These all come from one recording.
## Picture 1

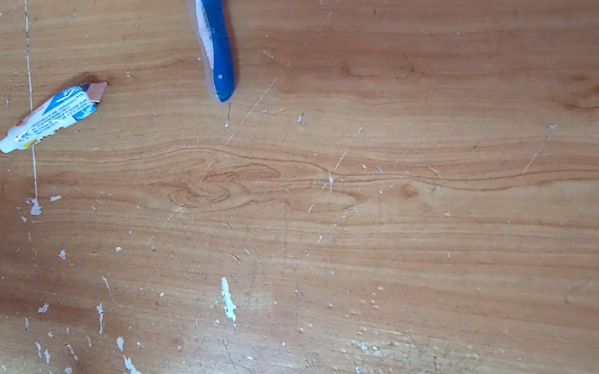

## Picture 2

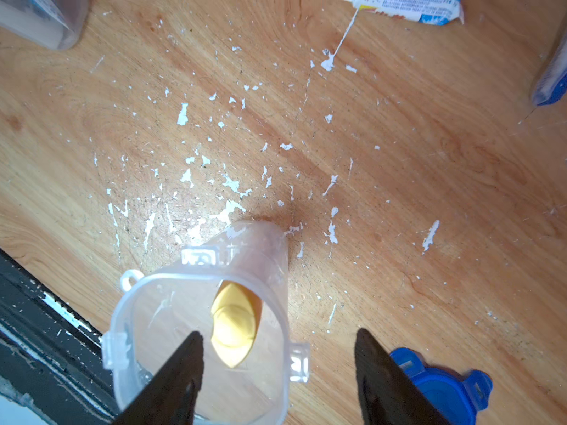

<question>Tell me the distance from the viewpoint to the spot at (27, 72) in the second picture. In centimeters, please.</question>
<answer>22.4 cm</answer>
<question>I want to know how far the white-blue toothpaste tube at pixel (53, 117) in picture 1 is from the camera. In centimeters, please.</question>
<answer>24.5 cm</answer>
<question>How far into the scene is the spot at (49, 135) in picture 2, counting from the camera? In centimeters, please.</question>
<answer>23.2 cm</answer>
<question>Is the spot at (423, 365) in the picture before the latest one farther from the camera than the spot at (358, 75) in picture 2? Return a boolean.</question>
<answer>True</answer>
